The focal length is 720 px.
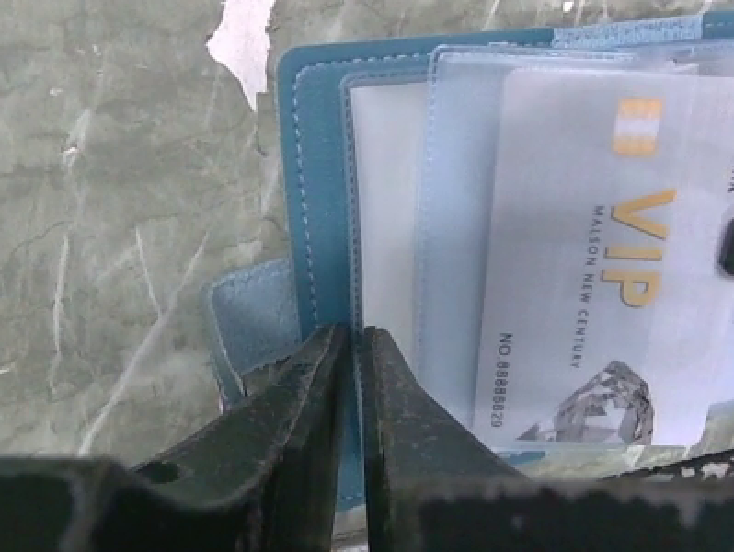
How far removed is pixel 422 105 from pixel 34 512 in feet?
0.39

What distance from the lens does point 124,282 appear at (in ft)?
0.46

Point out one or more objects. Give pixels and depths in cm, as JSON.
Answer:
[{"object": "card holder", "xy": [315, 162], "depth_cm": 14.0}, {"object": "white credit card", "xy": [622, 273], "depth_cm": 15.1}]

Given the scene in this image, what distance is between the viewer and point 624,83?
0.14 m

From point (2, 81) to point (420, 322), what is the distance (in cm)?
9.1

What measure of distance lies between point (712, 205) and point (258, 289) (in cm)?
9.5

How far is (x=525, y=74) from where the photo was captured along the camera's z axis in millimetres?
141

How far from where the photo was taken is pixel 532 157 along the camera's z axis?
14.1cm

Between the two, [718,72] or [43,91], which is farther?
[718,72]

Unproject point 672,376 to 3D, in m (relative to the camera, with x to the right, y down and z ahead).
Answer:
(0.070, 0.023, 0.164)

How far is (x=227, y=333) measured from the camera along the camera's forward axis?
0.15m

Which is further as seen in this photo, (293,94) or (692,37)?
(692,37)

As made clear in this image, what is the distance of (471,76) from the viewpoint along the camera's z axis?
0.14m

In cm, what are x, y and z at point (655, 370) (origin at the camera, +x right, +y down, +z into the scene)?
(6.6, 2.2, 16.3)

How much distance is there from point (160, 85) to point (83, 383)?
0.06 meters

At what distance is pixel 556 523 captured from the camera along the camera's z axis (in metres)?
0.03

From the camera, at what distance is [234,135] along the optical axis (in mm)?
139
